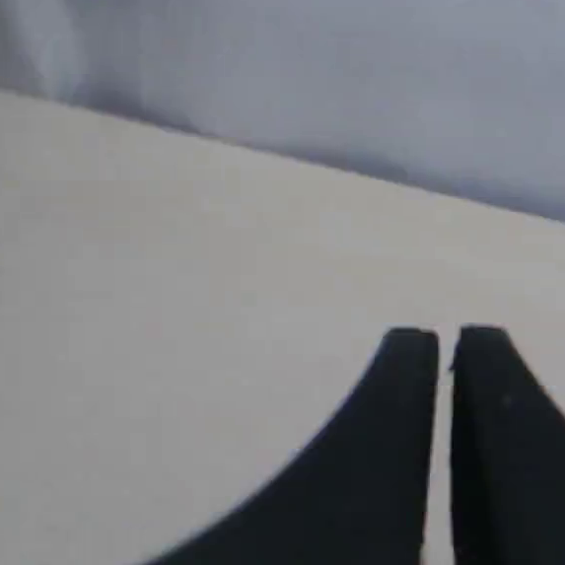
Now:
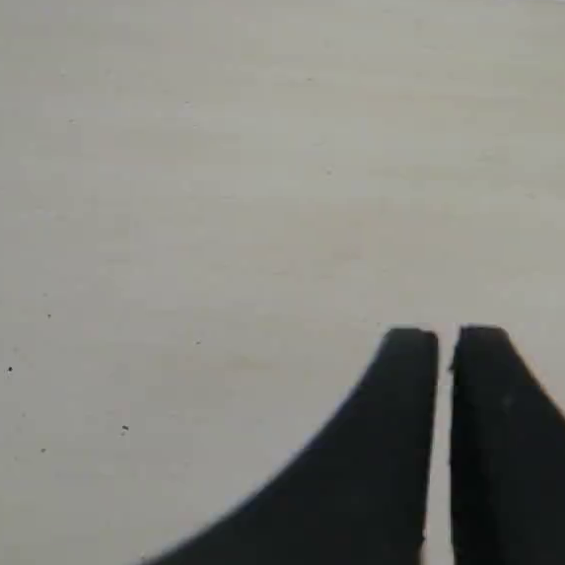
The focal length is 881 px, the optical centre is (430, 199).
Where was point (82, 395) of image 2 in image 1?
out of view
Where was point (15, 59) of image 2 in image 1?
[356, 301]
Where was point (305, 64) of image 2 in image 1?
out of view
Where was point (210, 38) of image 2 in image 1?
[515, 298]
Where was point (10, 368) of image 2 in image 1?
out of view
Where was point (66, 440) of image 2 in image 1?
out of view
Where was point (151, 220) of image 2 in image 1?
hidden
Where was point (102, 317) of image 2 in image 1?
out of view
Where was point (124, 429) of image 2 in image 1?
out of view
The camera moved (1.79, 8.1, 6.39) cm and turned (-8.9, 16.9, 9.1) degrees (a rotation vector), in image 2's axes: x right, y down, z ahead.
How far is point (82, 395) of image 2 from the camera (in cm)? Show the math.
Same point in image 1: out of view, so can't triangulate
Depth by eye ≈ 32.4 cm
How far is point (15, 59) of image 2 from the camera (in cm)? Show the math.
Same point in image 1: (356, 301)
Lens distortion: small
Without the rotation = (356, 301) rotated by (8.9, -16.9, -9.1) degrees = (89, 198)
Shift in y = 198 - 59 = 139 px
Pixels from centre = 198 - 199 = -1 px
Depth = (focal length × move down - pixels from centre × move ahead) / shift = (881 × 8.1 - (-1) × 6.39) / 139 = (7136.1 - (-6.39)) / 139 = 7142.49 / 139 = 51.4 cm
